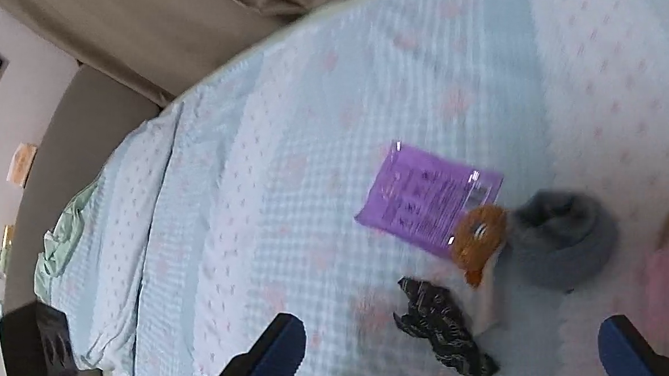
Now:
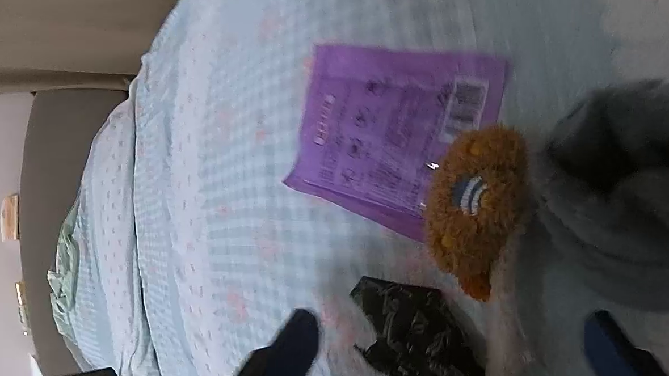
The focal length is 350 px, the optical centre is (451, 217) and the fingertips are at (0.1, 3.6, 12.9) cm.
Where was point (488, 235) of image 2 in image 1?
[485, 248]
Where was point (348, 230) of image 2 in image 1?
[395, 252]
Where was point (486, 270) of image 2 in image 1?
[480, 268]
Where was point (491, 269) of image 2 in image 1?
[483, 268]
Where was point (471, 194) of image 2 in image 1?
[480, 230]
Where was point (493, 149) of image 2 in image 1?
[492, 214]
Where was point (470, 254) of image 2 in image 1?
[475, 257]
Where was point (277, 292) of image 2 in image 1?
[325, 290]
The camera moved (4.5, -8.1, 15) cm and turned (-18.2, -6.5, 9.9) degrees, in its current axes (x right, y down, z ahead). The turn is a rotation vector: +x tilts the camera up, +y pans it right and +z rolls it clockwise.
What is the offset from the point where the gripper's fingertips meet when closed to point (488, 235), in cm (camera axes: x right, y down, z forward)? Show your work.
Same point in image 1: (485, 248)
Lens distortion: small
Without the rotation = (485, 248) rotated by (18.2, 6.5, -9.9) degrees = (522, 125)
Shift in y = 125 - 235 = -110 px
Pixels from centre = 125 - 217 = -92 px
Depth = (focal length * move down - pixels from centre * move ahead) / shift = (350 * (-8.1) - (-92) * 15) / (-110) = (-2835 - (-1380)) / (-110) = -1455 / (-110) = 13.2 cm
Right of the camera = (x - centre x) * depth / focal length = (488 - 451) * 13.2 / 350 = 1.4 cm
Down from the camera = (y - centre y) * depth / focal length = (235 - 217) * 13.2 / 350 = 0.7 cm
From the fingertips = (right, down, depth) - fingertips = (1.4, 0.7, 13.2) - (0.1, 3.6, 12.9) = (1.3, -2.9, 0.3) cm
If I closed now, would that point be between the fingertips? no
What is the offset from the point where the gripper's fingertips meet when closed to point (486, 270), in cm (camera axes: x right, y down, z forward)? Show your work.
Same point in image 1: (480, 268)
Lens distortion: small
Without the rotation = (480, 268) rotated by (18.2, 6.5, -9.9) degrees = (520, 147)
Shift in y = 147 - 270 = -123 px
Pixels from centre = 147 - 217 = -70 px
Depth = (focal length * move down - pixels from centre * move ahead) / shift = (350 * (-8.1) - (-70) * 15) / (-123) = (-2835 - (-1050)) / (-123) = -1785 / (-123) = 14.5 cm
Right of the camera = (x - centre x) * depth / focal length = (486 - 451) * 14.5 / 350 = 1.4 cm
Down from the camera = (y - centre y) * depth / focal length = (270 - 217) * 14.5 / 350 = 2.2 cm
From the fingertips = (right, down, depth) - fingertips = (1.4, 2.2, 14.5) - (0.1, 3.6, 12.9) = (1.3, -1.4, 1.6) cm
If I closed now, would that point be between the fingertips? no
